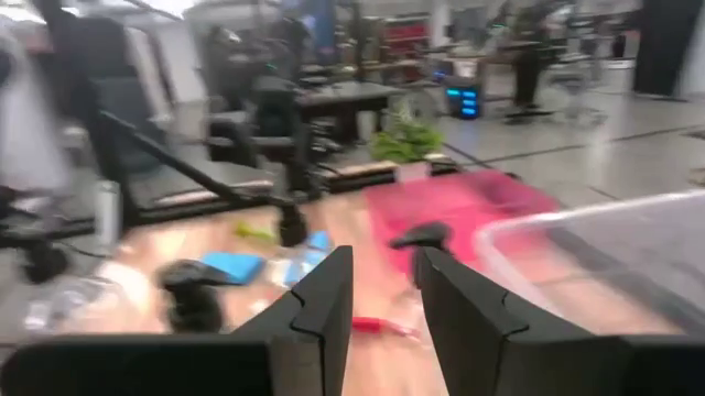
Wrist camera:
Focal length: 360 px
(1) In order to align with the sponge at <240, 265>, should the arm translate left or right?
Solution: left
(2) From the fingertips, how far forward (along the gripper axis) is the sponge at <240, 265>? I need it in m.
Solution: approximately 0.338 metres
